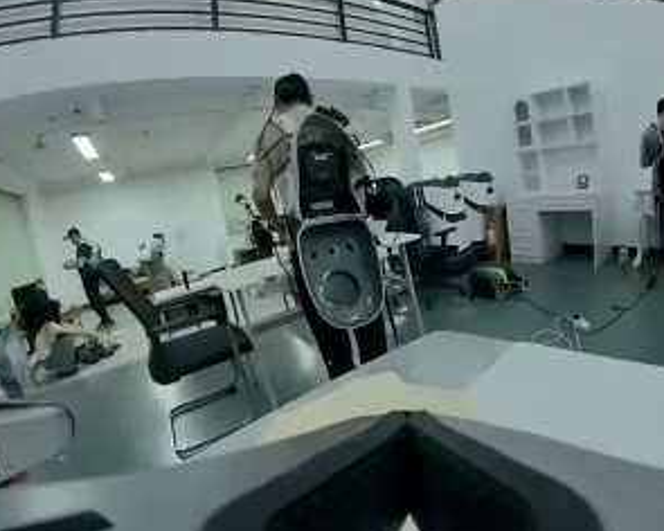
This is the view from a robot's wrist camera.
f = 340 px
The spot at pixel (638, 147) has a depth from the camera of 2.29 meters.
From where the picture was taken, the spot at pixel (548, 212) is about 3.14 meters away.
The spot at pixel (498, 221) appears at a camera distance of 3.47 meters.
